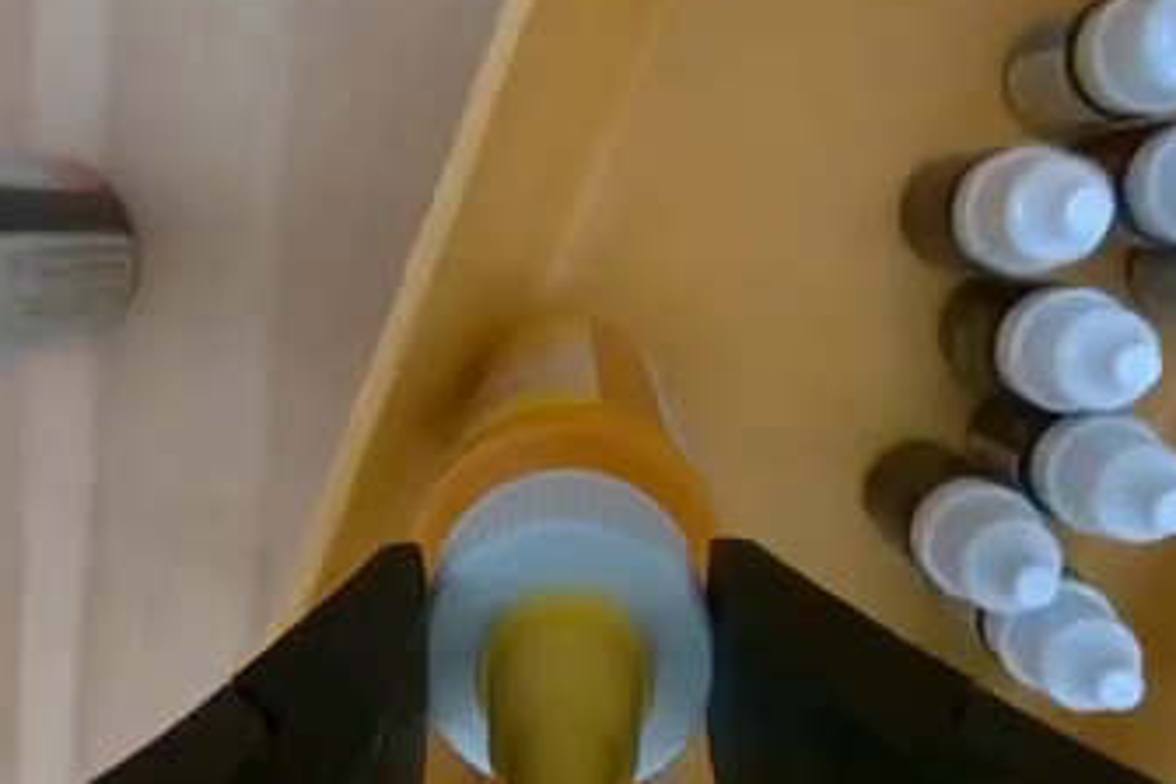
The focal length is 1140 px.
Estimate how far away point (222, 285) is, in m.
0.201
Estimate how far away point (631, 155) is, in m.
0.192
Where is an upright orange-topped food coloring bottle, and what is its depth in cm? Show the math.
Position in the image: (558, 631)
Endpoints: (435, 591), (698, 591)
Span in the image = 698 − 435 = 263 px
Physical span ≈ 2.2 cm
Depth = focal length × physical span / span in the image = 1140 × 2.2 / 263 = 9.5 cm
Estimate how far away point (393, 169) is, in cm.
19.6
